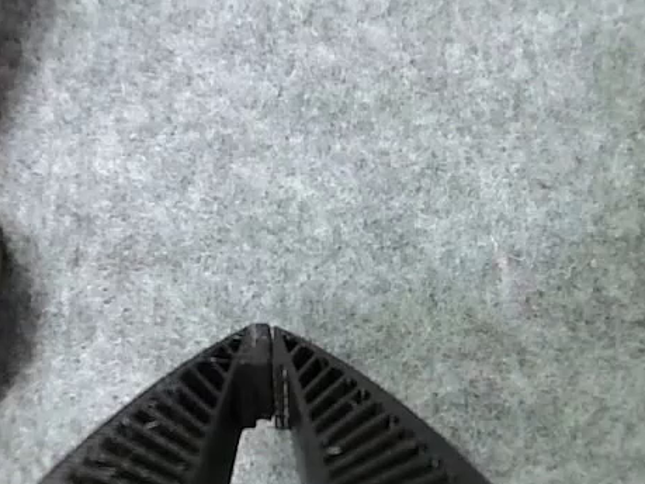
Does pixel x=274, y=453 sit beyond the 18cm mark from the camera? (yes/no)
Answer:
no
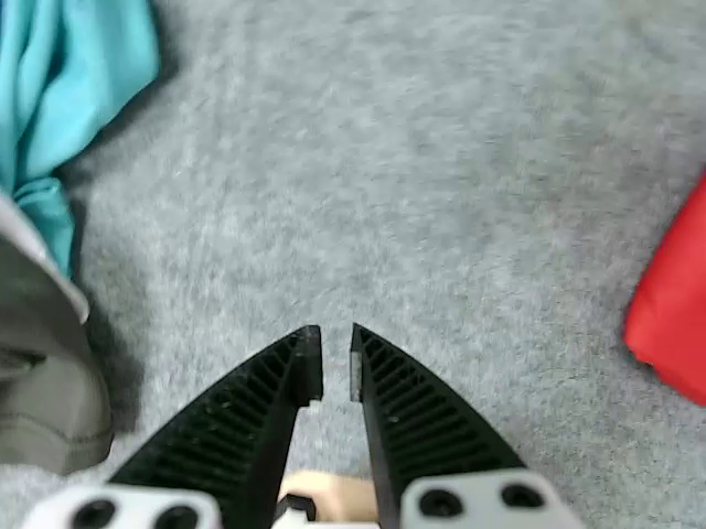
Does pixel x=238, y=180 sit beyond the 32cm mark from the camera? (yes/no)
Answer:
no
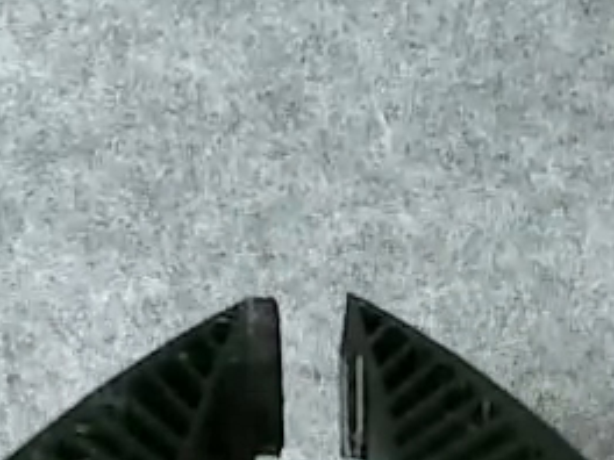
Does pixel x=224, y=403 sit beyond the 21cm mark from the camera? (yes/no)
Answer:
no
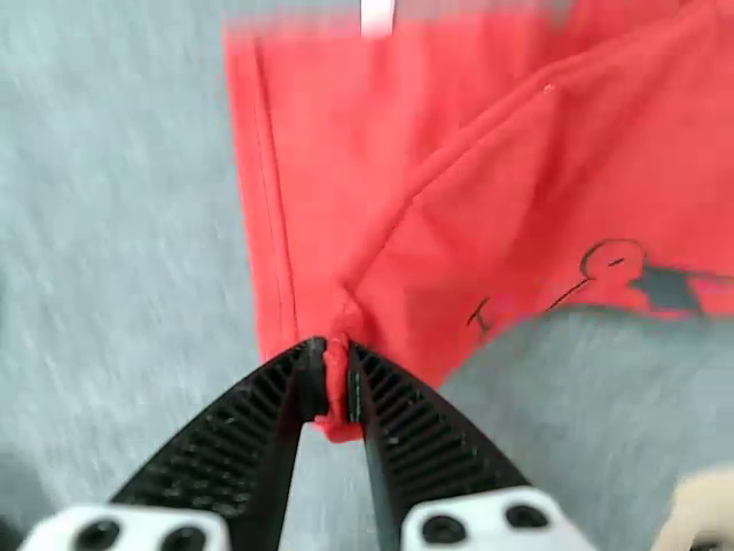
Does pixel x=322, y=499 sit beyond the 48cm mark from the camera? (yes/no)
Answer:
no
